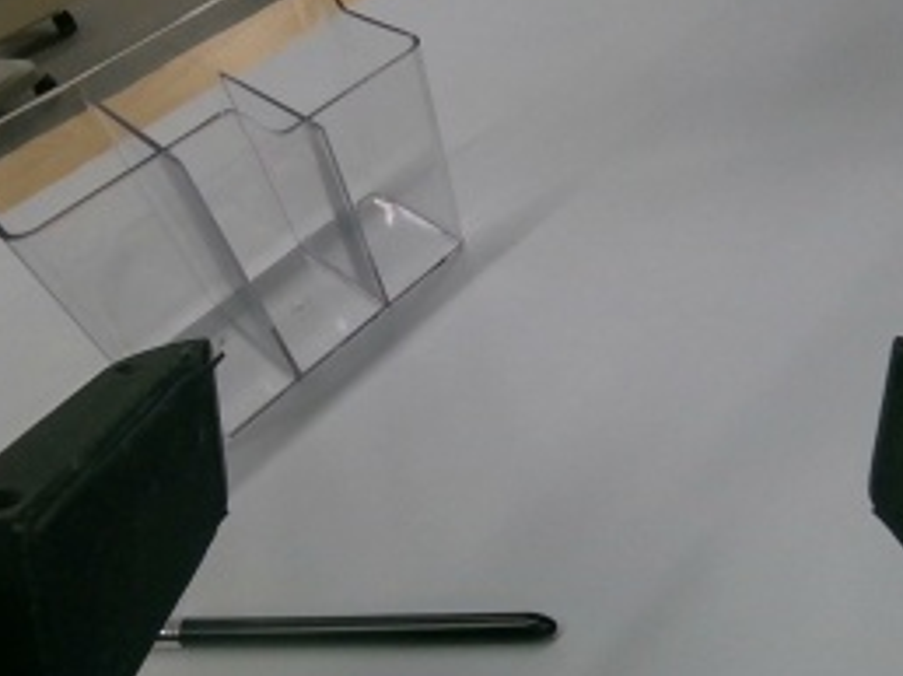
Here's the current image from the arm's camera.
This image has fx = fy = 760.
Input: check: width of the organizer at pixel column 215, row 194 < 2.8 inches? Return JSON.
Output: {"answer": false}
